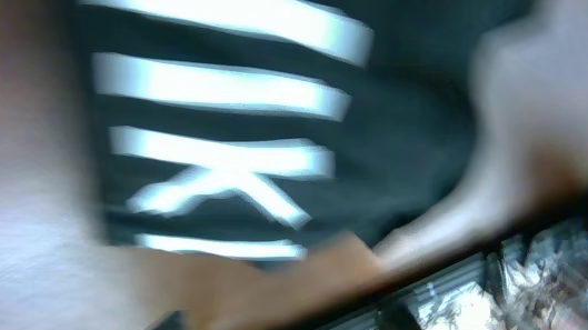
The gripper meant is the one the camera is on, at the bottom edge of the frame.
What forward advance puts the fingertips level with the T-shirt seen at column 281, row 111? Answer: 14.5 cm
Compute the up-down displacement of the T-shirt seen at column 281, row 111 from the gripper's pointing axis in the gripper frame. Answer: up by 2.5 cm
